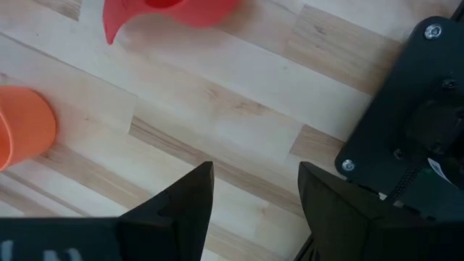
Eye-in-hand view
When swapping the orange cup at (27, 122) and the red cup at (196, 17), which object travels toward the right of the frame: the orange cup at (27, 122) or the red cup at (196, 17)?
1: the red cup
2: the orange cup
2: the orange cup
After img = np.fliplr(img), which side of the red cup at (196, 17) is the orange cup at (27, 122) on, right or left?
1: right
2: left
1: right
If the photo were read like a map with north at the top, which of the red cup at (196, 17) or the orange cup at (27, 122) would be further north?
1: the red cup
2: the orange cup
1: the red cup
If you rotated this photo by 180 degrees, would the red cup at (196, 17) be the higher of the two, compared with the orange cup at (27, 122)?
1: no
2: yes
1: no
